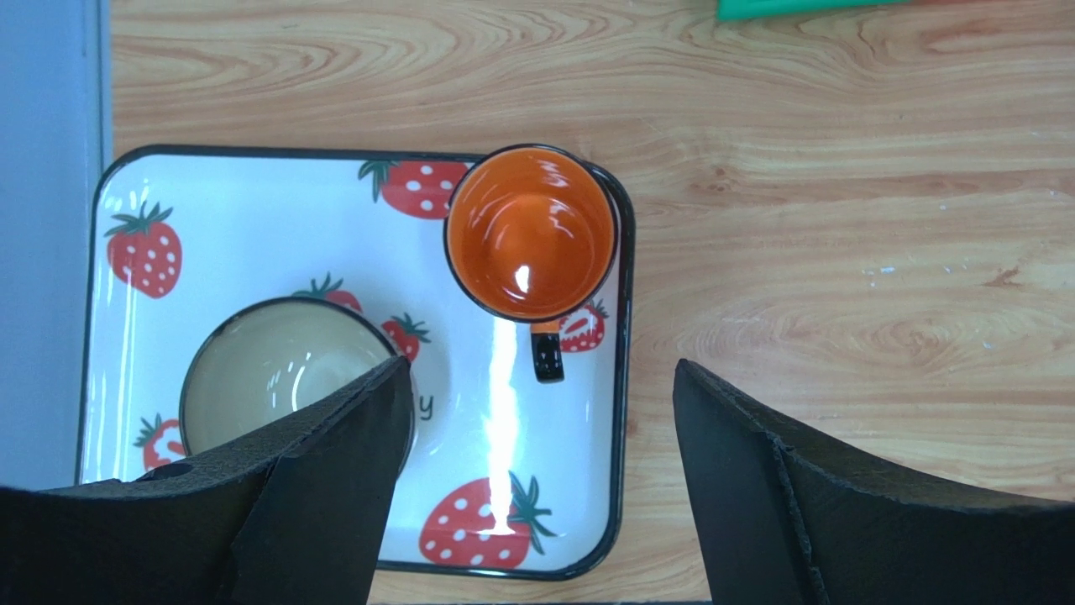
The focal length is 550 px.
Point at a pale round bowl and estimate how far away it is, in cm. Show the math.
Position in the image: (271, 365)
Edges: (179, 401), (362, 317)
Size in pixels = sqrt((362 - 179)^2 + (401 - 317)^2) = 201 px
Actual size: about 11.4 cm
Depth = focal length * actual size / size in pixels = 550 * 11.4 / 201 = 31.2 cm
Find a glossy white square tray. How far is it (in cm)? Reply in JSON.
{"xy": [228, 227], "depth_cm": 36.6}
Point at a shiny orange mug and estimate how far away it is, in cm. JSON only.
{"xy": [532, 234], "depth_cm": 35.1}
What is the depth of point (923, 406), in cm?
34.9
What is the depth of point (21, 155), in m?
0.371
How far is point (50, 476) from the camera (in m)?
0.379
